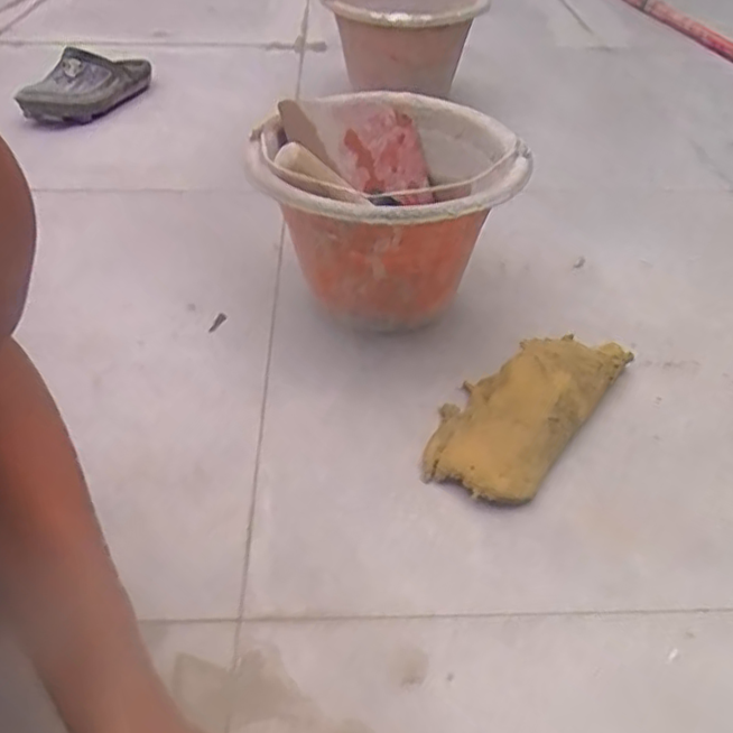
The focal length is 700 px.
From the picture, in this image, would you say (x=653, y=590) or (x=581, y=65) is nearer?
(x=653, y=590)

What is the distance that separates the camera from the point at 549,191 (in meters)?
0.876

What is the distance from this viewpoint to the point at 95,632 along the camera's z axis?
31.6 cm

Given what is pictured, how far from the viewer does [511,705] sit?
41.4cm

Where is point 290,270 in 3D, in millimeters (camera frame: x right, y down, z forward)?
(-82, -104, 758)

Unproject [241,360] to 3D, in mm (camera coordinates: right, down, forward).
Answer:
(-115, -6, 643)

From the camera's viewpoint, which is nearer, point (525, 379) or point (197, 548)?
point (197, 548)

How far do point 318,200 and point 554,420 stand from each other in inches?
10.14

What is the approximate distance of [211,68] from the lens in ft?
4.033

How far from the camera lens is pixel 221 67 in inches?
48.43

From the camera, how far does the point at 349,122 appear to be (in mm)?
684

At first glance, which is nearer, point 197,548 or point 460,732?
point 460,732

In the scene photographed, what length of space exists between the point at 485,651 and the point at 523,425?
17.9 centimetres

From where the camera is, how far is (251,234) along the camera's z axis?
810mm

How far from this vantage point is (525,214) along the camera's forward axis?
2.773ft

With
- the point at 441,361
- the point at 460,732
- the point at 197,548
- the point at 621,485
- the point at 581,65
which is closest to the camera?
the point at 460,732

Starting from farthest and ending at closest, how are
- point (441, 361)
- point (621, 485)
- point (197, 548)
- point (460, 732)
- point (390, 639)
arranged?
point (441, 361), point (621, 485), point (197, 548), point (390, 639), point (460, 732)

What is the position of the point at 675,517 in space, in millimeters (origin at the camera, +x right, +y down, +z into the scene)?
(232, 113, 524)

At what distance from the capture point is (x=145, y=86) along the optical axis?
3.567ft

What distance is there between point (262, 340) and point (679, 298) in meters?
0.436

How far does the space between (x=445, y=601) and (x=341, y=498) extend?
0.110 metres

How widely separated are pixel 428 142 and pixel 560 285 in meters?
0.204

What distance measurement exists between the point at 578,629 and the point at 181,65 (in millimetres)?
1142
